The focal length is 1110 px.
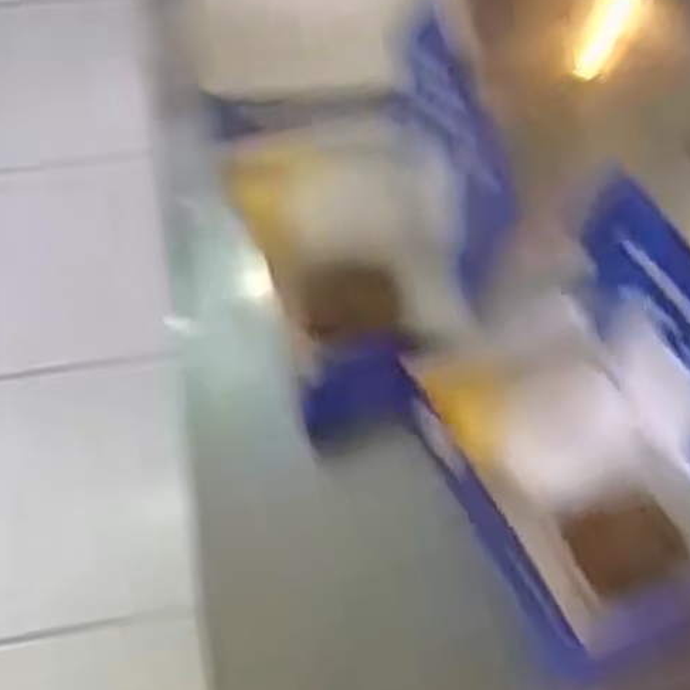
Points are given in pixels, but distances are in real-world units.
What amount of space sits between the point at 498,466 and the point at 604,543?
71mm

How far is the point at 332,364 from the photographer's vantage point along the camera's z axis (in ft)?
2.20

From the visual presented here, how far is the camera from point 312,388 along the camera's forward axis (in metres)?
0.68

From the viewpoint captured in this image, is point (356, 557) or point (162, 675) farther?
point (162, 675)

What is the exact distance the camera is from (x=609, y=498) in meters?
0.59

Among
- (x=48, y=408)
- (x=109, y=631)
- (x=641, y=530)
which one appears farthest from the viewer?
(x=48, y=408)

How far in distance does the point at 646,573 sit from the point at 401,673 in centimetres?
16.0

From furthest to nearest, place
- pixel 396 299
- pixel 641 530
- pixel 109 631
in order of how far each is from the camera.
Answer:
pixel 109 631
pixel 396 299
pixel 641 530

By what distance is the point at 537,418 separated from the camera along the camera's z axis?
605 mm

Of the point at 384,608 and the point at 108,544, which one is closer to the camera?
the point at 384,608

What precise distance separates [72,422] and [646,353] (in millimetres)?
1416

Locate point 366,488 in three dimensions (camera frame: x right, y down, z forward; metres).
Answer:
(0.013, 0.087, 0.675)

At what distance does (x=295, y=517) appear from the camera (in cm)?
71.1

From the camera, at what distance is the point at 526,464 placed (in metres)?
0.60

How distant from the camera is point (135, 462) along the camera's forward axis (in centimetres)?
189.1

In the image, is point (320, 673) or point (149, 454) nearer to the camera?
point (320, 673)

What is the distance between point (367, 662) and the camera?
26.08 inches

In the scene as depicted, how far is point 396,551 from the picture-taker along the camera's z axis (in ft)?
2.17

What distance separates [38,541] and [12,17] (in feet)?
3.40

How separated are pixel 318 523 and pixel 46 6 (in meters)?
1.79

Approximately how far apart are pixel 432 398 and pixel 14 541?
149.3cm

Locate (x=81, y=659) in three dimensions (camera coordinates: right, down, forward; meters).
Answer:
(-0.352, 0.422, 1.505)

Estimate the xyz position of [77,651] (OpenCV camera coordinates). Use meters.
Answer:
(-0.356, 0.408, 1.497)
